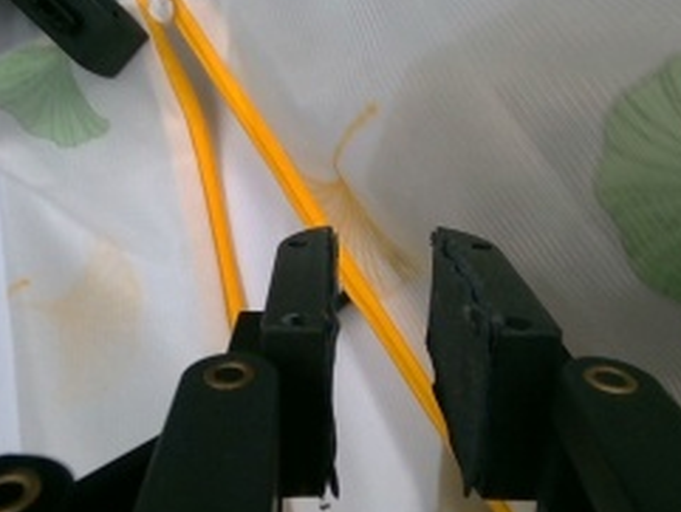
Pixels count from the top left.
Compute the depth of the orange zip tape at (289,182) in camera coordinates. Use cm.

19.5 cm

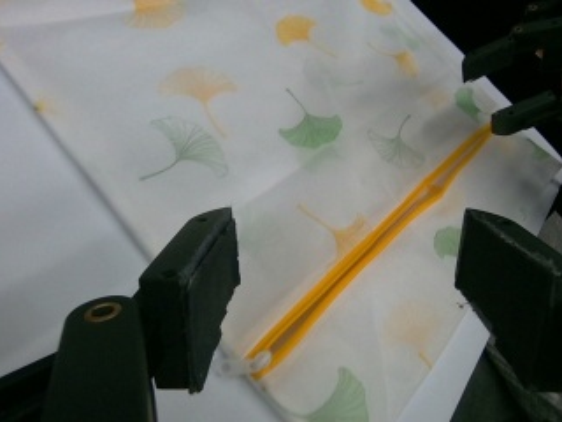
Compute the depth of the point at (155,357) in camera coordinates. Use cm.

7.4 cm

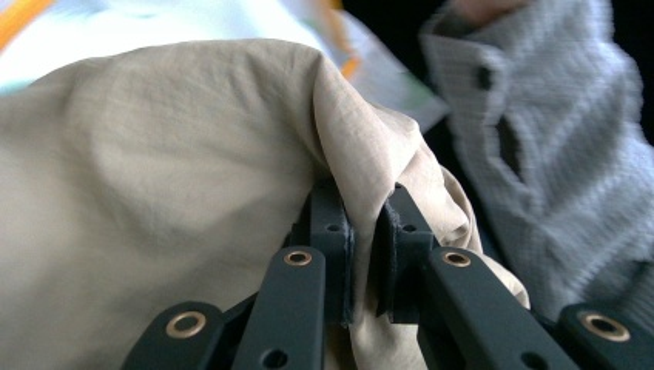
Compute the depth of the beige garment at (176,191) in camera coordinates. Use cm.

10.4 cm

